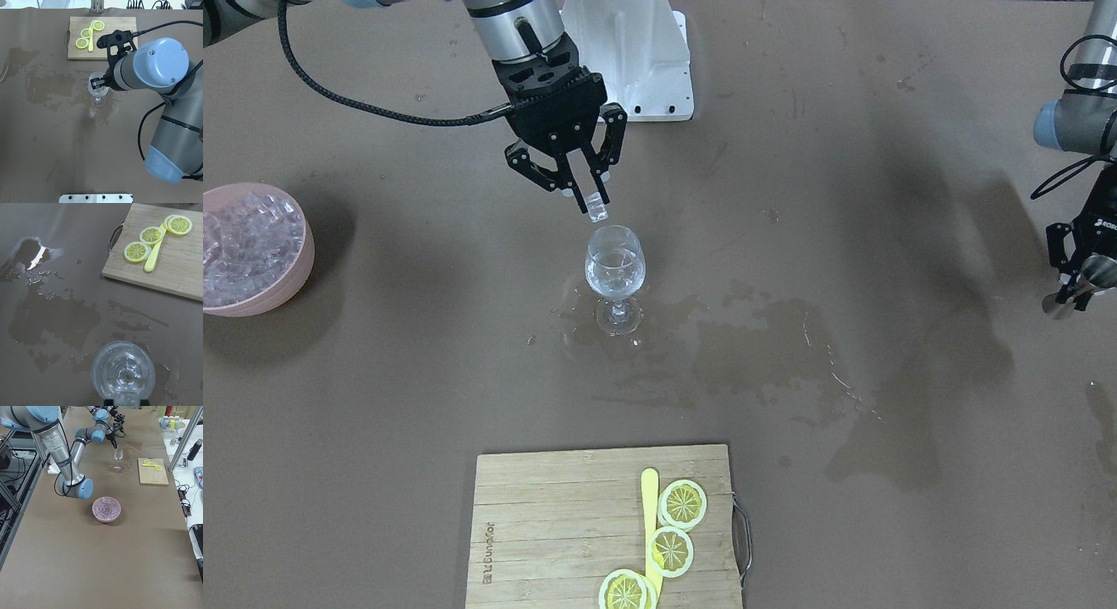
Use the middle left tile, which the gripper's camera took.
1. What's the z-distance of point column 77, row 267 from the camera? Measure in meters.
0.512
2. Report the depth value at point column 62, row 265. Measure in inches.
20.6
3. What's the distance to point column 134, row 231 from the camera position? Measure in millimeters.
500
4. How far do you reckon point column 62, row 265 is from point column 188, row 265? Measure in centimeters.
31.3
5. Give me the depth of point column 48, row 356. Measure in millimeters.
431
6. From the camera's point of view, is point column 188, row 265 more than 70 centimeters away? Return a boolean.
False
